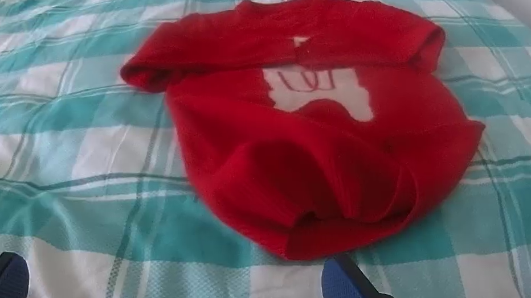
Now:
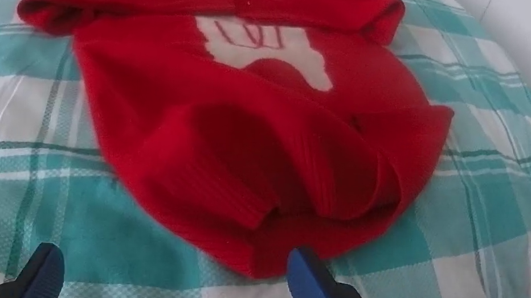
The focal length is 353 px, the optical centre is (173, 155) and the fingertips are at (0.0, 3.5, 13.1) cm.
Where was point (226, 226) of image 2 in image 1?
[271, 224]
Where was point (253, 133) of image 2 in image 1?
[297, 160]
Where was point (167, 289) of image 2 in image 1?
[227, 267]
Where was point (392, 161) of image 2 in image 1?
[413, 175]
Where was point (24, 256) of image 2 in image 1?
[131, 246]
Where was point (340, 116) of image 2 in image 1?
[371, 143]
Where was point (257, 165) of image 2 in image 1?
[298, 183]
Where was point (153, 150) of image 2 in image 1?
[222, 176]
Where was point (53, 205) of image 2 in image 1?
[152, 214]
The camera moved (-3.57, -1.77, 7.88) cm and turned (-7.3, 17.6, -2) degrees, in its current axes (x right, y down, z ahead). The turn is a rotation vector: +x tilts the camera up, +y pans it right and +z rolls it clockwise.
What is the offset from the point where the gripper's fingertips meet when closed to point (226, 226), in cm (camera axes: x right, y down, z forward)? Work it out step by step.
In image 1: (271, 224)
Lens distortion: small
Without the rotation = (271, 224) rotated by (7.3, -17.6, 2) degrees = (158, 178)
Shift in x = 158 - 226 = -68 px
Pixels from centre = 158 - 173 = -15 px
Depth = (focal length * move right - pixels from centre * move ahead) / shift = (353 * (-3.57) - (-15) * 7.88) / (-68) = (-1260.21 - (-118.2)) / (-68) = -1142.01 / (-68) = 16.8 cm
Right of the camera = (x - centre x) * depth / focal length = (226 - 173) * 16.8 / 353 = 2.5 cm
Down from the camera = (y - centre y) * depth / focal length = (226 - 155) * 16.8 / 353 = 3.4 cm
Offset = (right, down, depth) - fingertips = (2.5, 3.4, 16.8) - (0.0, 3.5, 13.1) = (2.5, -0.1, 3.7) cm
Would the fingertips close on that exact spot? no
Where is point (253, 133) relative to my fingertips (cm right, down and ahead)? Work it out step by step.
In image 1: (297, 160)
Lens distortion: small
Without the rotation = (297, 160) rotated by (7.3, -17.6, 2) degrees = (185, 118)
Shift in x = 185 - 253 = -68 px
Pixels from centre = 185 - 173 = 12 px
Depth = (focal length * move right - pixels from centre * move ahead) / shift = (353 * (-3.57) - 12 * 7.88) / (-68) = (-1260.21 - 94.56) / (-68) = -1354.77 / (-68) = 19.9 cm
Right of the camera = (x - centre x) * depth / focal length = (253 - 173) * 19.9 / 353 = 4.5 cm
Down from the camera = (y - centre y) * depth / focal length = (133 - 155) * 19.9 / 353 = -1.2 cm
Offset = (right, down, depth) - fingertips = (4.5, -1.2, 19.9) - (0.0, 3.5, 13.1) = (4.5, -4.7, 6.8) cm
Would the fingertips close on that exact spot? no
